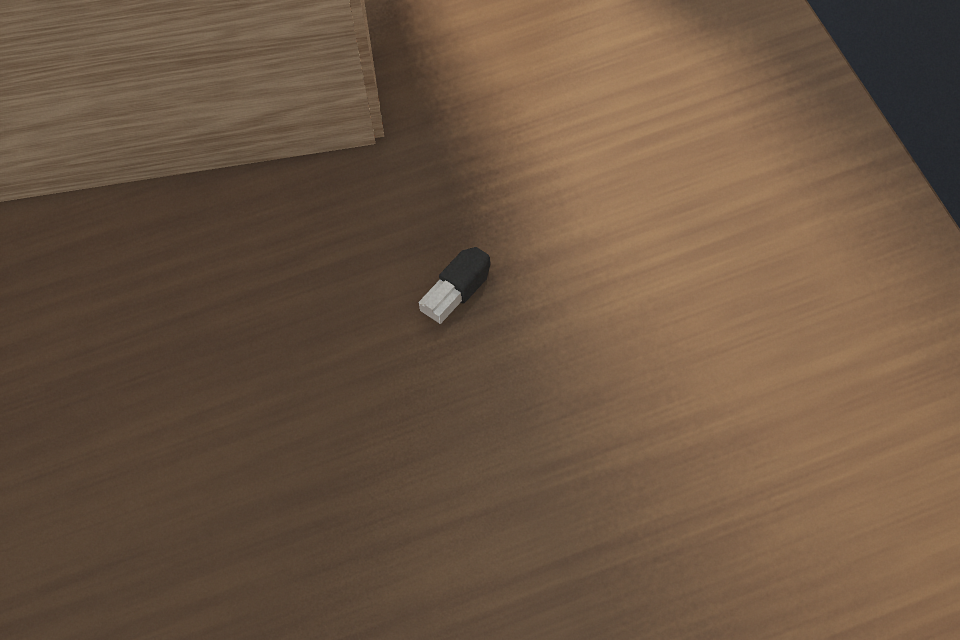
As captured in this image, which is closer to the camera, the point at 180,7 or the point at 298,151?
the point at 180,7

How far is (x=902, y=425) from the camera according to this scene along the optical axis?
650 millimetres

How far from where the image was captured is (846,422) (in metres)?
0.652

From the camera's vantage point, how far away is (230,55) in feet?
2.214

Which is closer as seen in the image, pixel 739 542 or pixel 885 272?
pixel 739 542

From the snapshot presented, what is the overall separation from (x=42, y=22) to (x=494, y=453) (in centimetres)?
25.3

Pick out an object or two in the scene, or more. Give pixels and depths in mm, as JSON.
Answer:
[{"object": "plug", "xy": [456, 283], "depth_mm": 682}]

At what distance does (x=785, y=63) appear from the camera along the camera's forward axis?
75.3 cm

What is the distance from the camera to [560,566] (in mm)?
627

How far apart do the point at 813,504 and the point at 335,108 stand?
0.890ft

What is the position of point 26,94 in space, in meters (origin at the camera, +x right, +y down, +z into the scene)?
(-0.193, -0.096, 0.676)

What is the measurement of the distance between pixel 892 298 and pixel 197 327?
300 mm

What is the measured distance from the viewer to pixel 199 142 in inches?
28.33

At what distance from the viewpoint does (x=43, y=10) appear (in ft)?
2.089

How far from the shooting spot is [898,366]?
66.5 centimetres

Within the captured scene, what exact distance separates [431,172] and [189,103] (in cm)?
11.4

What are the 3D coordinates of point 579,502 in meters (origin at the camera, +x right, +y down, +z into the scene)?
(0.040, 0.073, 0.641)

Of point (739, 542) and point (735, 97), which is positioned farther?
point (735, 97)
